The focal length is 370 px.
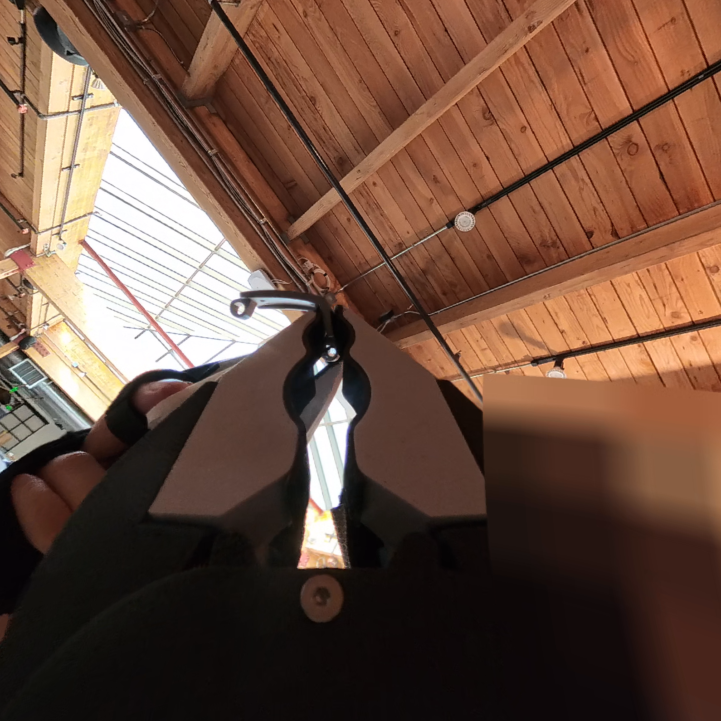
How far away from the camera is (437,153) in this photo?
7.502ft

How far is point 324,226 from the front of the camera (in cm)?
300.5

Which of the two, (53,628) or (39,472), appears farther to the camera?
(39,472)

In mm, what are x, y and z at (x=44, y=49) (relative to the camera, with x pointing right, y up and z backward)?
(-2742, 2707, -2811)

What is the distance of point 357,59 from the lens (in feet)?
7.06

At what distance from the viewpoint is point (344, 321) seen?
0.395ft

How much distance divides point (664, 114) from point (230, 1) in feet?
7.82

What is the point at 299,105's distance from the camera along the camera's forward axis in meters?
2.48

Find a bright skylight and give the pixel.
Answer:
(161, 238)

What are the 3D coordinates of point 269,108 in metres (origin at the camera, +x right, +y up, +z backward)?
(-0.688, 1.891, -2.578)

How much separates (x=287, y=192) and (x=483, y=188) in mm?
1573

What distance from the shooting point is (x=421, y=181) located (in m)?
2.44

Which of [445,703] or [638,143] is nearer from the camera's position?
[445,703]

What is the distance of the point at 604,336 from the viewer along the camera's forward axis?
2552 mm

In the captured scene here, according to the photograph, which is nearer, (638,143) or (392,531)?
(392,531)

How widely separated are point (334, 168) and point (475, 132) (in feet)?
3.35

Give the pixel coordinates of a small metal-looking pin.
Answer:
(331, 353)

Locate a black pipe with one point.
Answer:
(331, 175)

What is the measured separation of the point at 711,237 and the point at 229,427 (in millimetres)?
2412

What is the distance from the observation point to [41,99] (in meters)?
3.18
